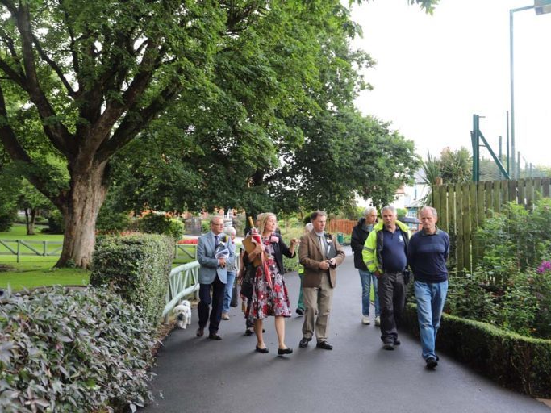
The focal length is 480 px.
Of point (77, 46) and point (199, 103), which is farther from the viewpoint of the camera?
point (199, 103)

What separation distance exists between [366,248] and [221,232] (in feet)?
7.98

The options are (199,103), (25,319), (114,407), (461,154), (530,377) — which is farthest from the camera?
(461,154)

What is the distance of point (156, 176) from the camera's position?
2060cm

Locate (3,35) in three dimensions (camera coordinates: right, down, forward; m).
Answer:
(-8.80, -5.55, 15.50)

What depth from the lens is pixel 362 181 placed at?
2494 centimetres

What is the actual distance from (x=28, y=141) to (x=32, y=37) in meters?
5.92

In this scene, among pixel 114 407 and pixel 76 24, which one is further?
pixel 76 24

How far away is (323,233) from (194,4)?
6689mm

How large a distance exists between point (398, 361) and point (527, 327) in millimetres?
1653

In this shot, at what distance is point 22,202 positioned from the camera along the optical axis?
4228cm

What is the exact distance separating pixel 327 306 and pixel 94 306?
12.4ft

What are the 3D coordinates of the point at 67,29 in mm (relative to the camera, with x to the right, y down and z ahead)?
(-6179, -5255, 14249)

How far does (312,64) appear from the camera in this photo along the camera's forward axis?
49.7ft

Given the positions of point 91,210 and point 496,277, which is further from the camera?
point 91,210

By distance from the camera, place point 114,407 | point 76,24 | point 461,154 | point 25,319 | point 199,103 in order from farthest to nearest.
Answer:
point 461,154 > point 199,103 > point 76,24 > point 114,407 > point 25,319

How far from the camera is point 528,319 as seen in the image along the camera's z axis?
20.4ft

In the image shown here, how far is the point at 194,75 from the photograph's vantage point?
1180cm

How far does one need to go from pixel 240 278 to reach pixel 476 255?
14.2ft

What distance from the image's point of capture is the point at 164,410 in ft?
15.3

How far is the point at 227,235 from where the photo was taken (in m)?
8.50

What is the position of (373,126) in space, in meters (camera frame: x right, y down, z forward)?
(5.24, -4.31, 26.00)

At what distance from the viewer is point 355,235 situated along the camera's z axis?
30.2 feet
